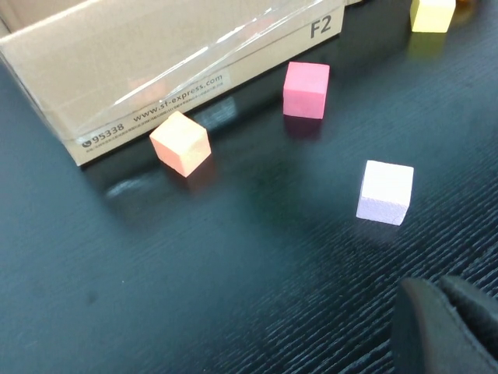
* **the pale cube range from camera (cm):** 36.9
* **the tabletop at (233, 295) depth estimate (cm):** 37.1
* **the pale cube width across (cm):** 3.7
